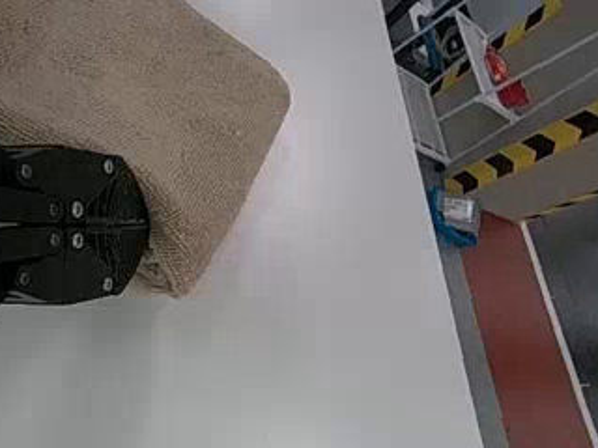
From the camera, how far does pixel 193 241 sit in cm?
20.6

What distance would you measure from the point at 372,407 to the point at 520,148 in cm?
204.8

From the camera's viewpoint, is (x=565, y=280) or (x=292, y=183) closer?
(x=292, y=183)

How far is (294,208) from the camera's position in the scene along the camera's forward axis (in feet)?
1.02

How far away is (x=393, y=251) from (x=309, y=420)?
17.2 centimetres

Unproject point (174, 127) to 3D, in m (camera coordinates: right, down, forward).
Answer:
(-0.072, -0.056, 0.232)

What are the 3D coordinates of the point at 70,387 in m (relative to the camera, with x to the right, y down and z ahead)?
(-0.104, 0.074, 0.179)

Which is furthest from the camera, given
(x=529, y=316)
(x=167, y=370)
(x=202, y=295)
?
(x=529, y=316)

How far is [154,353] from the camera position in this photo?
0.684ft

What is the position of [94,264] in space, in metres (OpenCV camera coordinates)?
(-0.083, 0.016, 0.162)

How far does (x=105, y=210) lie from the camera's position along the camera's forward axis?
0.565 feet

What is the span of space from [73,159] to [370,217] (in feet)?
0.85

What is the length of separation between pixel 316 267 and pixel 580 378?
2.85m

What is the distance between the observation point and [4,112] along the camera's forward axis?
19.0cm

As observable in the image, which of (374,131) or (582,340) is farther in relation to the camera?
(582,340)

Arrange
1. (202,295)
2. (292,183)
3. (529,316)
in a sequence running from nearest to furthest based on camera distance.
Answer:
(202,295) → (292,183) → (529,316)

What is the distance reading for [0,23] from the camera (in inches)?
8.22

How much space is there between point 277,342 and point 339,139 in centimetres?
20.4

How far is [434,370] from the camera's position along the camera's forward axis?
0.34m

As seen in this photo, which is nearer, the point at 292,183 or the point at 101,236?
the point at 101,236

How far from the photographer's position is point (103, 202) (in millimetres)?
171

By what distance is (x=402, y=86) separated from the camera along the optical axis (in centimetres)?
227.8

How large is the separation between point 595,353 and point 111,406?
3.33 m
